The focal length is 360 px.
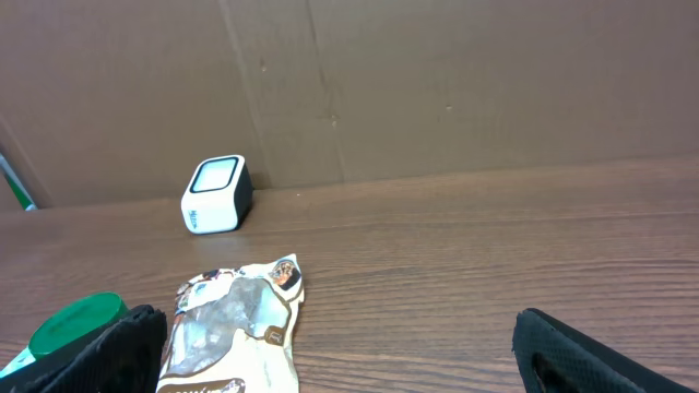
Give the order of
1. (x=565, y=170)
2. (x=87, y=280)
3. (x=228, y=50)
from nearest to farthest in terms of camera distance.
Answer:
(x=87, y=280)
(x=565, y=170)
(x=228, y=50)

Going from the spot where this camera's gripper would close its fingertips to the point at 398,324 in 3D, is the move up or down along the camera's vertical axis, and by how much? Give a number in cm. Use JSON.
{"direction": "down", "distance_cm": 8.7}

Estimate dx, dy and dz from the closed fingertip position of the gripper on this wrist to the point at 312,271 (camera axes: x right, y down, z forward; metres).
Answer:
(-0.040, 0.057, 0.334)

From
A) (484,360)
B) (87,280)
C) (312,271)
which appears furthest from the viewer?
(87,280)

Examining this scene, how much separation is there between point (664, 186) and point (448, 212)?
0.278 meters

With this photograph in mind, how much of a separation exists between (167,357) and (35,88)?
0.742m

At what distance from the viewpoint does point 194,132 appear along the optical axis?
68.8 centimetres

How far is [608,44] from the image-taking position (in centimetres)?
48.4

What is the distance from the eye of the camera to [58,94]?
0.729 metres

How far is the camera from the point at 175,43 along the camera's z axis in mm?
611

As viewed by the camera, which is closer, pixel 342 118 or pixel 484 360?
pixel 484 360

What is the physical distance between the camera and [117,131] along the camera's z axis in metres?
0.737

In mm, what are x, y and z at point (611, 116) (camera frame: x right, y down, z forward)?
(397, -118, 526)

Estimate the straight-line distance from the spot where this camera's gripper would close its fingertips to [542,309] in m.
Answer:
0.292

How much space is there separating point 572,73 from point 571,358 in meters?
0.561

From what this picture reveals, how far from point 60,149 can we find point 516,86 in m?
0.954

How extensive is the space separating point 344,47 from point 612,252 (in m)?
0.448

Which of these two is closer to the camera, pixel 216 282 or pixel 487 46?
pixel 216 282

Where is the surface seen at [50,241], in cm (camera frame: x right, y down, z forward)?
(-55.4, 8.8, 65.7)

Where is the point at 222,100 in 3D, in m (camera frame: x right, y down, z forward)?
(-0.226, -0.171, 0.642)

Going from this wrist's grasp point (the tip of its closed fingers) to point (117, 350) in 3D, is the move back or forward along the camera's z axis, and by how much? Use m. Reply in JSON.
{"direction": "back", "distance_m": 0.020}

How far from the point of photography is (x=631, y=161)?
1.755 feet

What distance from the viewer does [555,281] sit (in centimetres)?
34.3

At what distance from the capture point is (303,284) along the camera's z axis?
0.392m

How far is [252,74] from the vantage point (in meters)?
0.606

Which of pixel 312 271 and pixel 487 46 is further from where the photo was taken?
pixel 487 46

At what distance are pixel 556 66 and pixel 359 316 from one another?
0.452 meters
